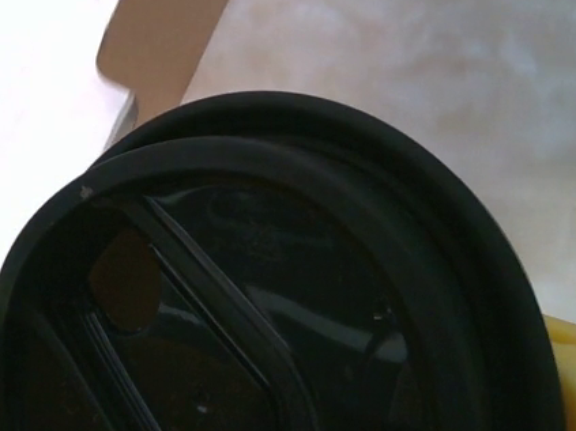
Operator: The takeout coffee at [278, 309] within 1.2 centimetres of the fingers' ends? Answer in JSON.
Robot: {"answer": false}
